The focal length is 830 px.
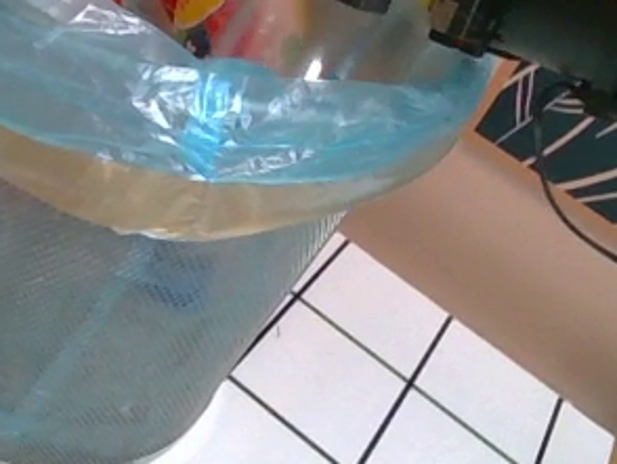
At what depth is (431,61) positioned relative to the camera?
0.337 m

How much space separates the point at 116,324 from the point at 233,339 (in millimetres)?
77

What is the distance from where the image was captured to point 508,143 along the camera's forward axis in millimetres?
668

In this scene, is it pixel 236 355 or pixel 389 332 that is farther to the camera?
pixel 389 332

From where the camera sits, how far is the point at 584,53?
24.3 centimetres

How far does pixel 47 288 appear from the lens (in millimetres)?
325

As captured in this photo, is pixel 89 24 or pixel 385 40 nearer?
pixel 89 24

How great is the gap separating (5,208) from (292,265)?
13.0 cm

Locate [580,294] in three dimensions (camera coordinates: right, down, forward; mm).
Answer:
(217, 49, 696)

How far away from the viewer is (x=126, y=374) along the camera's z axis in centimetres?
37.2

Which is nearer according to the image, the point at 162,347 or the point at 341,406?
the point at 162,347

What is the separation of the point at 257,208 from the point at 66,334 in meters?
0.119

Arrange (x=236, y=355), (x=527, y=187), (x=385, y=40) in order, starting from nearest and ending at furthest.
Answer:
(x=385, y=40)
(x=236, y=355)
(x=527, y=187)

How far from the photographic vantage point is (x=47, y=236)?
30.4 centimetres

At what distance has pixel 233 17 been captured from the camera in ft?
1.288

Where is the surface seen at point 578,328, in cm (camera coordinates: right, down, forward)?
(21.8, 7.7, 70.9)

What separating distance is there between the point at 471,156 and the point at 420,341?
6.16 inches

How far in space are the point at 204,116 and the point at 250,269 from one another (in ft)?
0.366

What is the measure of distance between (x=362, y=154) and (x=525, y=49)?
6.1 centimetres

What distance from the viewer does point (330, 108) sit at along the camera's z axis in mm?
267

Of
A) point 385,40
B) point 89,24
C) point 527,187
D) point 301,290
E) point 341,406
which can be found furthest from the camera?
point 527,187

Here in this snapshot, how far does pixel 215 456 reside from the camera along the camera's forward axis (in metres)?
0.497

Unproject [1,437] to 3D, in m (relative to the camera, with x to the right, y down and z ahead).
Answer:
(-0.149, 0.100, 0.400)
